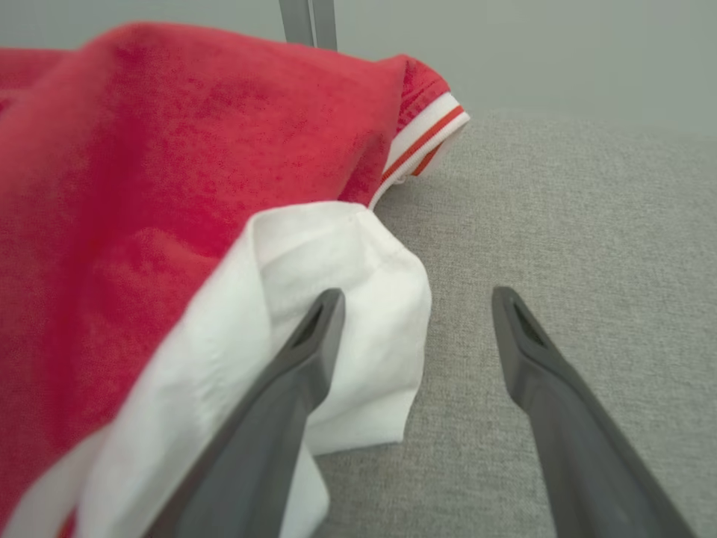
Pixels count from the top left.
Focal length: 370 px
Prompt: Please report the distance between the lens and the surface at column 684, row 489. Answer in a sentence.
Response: Relative to the camera, the surface at column 684, row 489 sits at a depth of 114 millimeters.

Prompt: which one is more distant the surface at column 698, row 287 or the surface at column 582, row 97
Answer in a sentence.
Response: Between the surface at column 698, row 287 and the surface at column 582, row 97, the greater distance from the camera belongs to the surface at column 582, row 97.

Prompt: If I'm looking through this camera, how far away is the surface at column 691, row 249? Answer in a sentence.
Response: The surface at column 691, row 249 has a depth from the camera of 180 millimeters.

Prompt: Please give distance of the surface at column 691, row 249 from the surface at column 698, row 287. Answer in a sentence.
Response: From the surface at column 691, row 249 to the surface at column 698, row 287 it is 28 millimeters.

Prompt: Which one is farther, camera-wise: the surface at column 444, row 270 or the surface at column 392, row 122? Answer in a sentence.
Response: In terms of distance to the camera, between the surface at column 444, row 270 and the surface at column 392, row 122 the larger belongs to the surface at column 444, row 270.

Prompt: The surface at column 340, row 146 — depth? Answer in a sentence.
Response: From the viewpoint of this photo, the surface at column 340, row 146 is 122 millimeters away.

